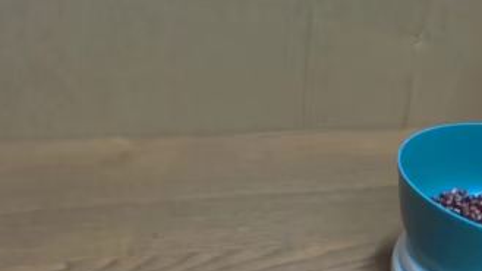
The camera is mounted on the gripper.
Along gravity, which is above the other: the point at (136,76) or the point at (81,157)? the point at (136,76)
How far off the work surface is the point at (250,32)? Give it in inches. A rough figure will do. 5 inches
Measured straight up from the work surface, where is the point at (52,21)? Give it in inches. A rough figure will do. 5 inches
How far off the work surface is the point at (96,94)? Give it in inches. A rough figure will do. 2 inches
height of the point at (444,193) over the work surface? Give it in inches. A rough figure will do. 2 inches
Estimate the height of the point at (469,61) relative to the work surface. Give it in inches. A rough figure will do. 3 inches
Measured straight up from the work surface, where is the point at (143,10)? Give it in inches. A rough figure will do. 6 inches
